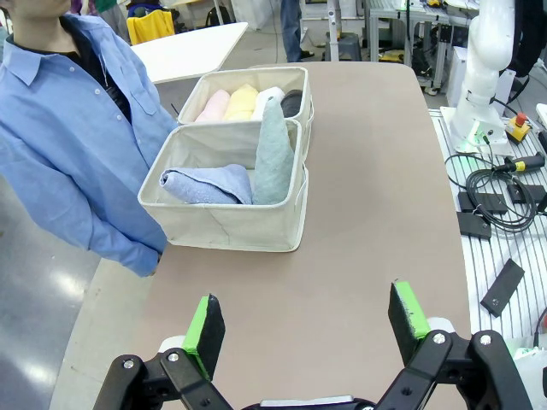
What distance is there between the spot at pixel (247, 232) and the spot at pixel (220, 259) (inches)?
3.7 in.
What's the camera's distance to the spot at pixel (247, 312) (inches)?
20.2 in.
dist the spot at pixel (192, 231) to the spot at pixel (76, 281) (inches)?
61.2 in.
nearer the camera? the spot at pixel (220, 259) or the spot at pixel (76, 281)
The spot at pixel (220, 259).
